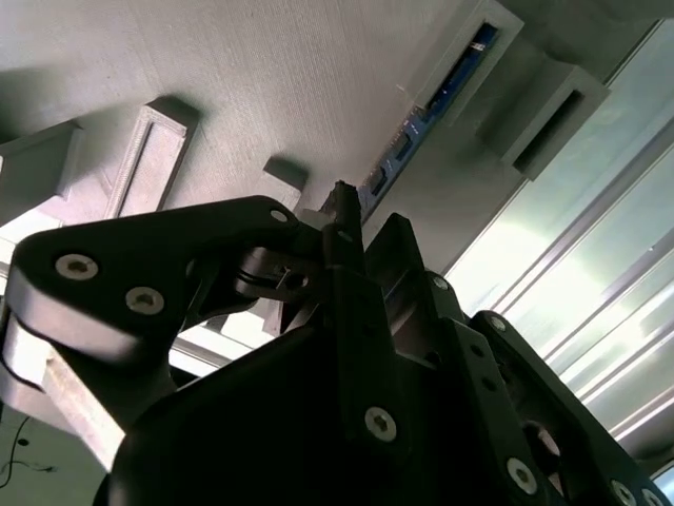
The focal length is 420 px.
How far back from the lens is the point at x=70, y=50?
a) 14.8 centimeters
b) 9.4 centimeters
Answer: a) 14.8 centimeters
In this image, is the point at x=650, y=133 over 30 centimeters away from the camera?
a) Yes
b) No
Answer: b) No
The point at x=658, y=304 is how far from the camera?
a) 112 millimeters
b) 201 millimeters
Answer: b) 201 millimeters
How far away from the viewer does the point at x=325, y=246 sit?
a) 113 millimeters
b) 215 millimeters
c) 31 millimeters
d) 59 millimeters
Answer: a) 113 millimeters
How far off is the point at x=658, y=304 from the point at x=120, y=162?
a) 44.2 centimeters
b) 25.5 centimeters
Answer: b) 25.5 centimeters
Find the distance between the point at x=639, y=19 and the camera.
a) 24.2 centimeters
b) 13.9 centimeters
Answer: b) 13.9 centimeters
